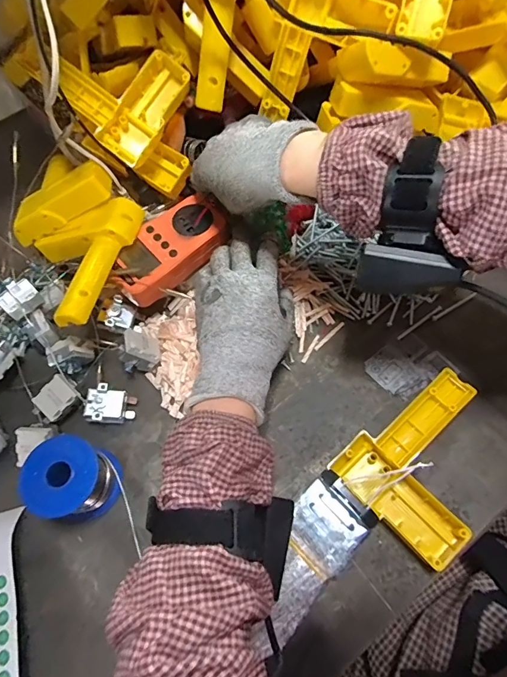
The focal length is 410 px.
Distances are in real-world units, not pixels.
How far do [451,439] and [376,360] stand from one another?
0.334 feet

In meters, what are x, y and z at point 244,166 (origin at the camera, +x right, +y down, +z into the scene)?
(-0.007, -0.131, 0.313)

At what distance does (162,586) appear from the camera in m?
0.23

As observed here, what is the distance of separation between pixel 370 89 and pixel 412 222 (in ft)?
0.71

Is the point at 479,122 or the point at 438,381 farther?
the point at 479,122

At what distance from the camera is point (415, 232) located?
285mm

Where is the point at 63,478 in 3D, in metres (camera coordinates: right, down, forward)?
(-0.153, 0.113, 0.327)

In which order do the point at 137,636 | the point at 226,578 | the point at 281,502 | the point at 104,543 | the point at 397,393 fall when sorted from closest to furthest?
the point at 137,636
the point at 226,578
the point at 281,502
the point at 104,543
the point at 397,393

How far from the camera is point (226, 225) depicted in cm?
42.6

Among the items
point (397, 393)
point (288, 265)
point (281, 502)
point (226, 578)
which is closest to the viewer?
point (226, 578)

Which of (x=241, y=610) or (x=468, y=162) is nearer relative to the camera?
(x=241, y=610)

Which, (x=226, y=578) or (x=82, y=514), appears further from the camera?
(x=82, y=514)

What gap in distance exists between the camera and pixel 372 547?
0.35m

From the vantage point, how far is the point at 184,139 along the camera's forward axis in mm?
467

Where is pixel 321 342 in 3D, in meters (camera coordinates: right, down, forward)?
(0.072, 0.005, 0.432)

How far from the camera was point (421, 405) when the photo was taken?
0.37 metres

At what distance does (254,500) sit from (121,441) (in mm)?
177

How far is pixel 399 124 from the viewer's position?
280mm

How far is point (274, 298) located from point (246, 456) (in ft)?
0.48

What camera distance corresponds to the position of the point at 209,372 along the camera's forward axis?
325 mm

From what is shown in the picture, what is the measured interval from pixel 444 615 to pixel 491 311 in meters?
0.33

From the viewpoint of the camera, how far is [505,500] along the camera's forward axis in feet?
1.16

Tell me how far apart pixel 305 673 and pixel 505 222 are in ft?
1.12
